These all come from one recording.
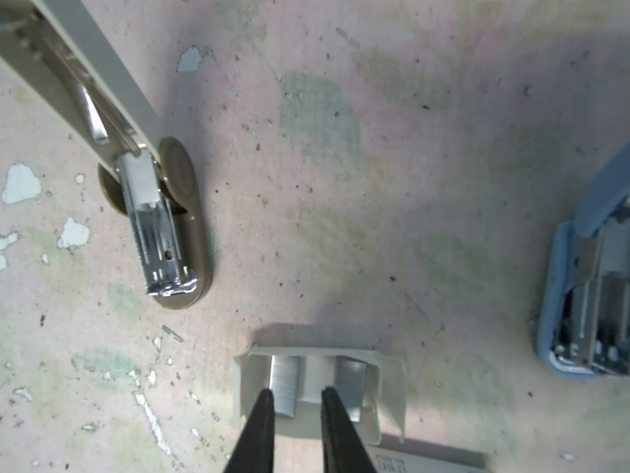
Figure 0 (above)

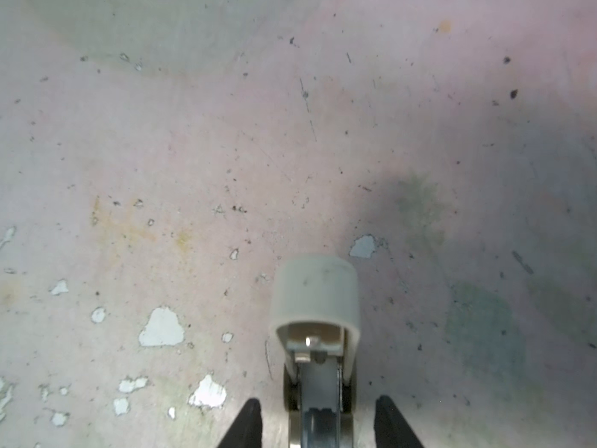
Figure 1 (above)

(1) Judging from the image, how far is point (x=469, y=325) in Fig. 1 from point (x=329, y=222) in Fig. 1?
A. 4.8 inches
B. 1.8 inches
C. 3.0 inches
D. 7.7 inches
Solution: C. 3.0 inches
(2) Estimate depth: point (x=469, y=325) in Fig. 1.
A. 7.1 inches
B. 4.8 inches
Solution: B. 4.8 inches
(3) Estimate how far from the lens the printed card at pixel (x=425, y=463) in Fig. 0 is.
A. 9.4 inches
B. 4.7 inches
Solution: B. 4.7 inches
